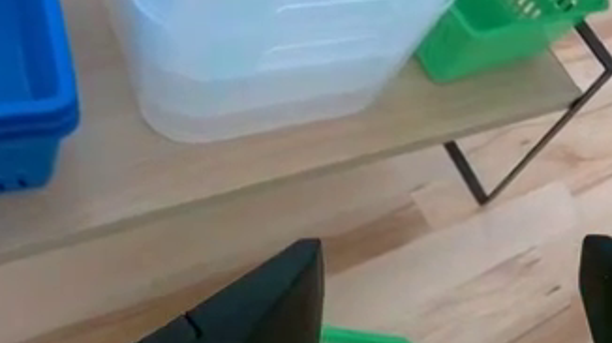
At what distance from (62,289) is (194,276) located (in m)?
0.075

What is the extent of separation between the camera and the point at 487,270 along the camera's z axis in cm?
46.0

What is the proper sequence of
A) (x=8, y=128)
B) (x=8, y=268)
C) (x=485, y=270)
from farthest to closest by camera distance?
(x=485, y=270) → (x=8, y=268) → (x=8, y=128)

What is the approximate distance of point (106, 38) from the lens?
0.297m

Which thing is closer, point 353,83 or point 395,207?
point 353,83

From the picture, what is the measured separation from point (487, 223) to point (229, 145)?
0.271 metres

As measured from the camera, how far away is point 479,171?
50.8 centimetres

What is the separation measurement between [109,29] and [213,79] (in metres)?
0.084

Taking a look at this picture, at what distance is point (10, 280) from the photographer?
382 millimetres

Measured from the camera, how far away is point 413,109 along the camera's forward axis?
12.89 inches

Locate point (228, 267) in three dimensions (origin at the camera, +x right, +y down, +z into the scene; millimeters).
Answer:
(-49, 63, 414)

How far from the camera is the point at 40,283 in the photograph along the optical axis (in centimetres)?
38.4

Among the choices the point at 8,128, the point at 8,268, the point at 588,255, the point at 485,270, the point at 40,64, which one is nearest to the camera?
the point at 588,255

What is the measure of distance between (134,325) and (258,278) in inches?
12.49

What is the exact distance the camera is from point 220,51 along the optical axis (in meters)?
0.232

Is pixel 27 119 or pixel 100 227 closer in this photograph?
pixel 27 119

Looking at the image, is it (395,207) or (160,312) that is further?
(395,207)

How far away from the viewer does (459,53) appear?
0.322 m

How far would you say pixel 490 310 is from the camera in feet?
1.450

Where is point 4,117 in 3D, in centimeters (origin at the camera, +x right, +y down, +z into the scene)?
(-8.6, -1.6, 19.1)

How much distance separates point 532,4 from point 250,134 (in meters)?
0.179

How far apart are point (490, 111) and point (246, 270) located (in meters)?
0.192

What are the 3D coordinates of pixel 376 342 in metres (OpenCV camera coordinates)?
(0.042, 0.099, 0.354)
